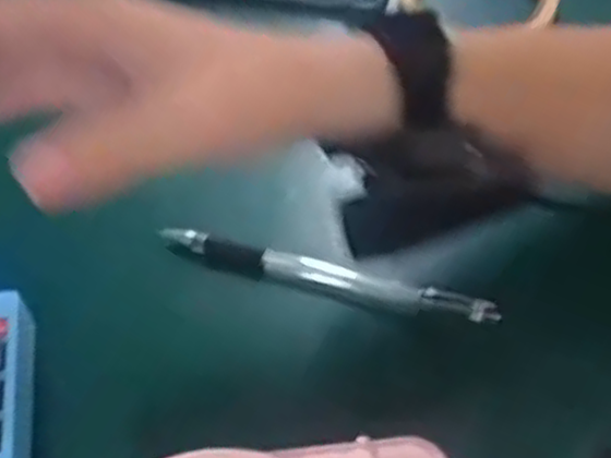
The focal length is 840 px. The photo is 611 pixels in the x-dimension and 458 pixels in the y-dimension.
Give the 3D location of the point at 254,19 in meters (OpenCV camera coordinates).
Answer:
(-0.032, -0.132, 0.541)

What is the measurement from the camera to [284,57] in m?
0.29

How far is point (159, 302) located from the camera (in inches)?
15.43

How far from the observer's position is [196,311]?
390 millimetres

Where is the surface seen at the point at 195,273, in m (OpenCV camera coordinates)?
(-0.051, 0.021, 0.394)

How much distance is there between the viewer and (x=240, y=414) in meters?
0.38

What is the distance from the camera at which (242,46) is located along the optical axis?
29.5 cm

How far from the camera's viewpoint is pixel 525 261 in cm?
34.7

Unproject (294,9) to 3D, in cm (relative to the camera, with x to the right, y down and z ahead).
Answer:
(-0.7, -13.4, 52.3)

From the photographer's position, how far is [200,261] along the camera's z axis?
0.40 metres

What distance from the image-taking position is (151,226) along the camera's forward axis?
406mm

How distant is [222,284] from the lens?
39.2cm
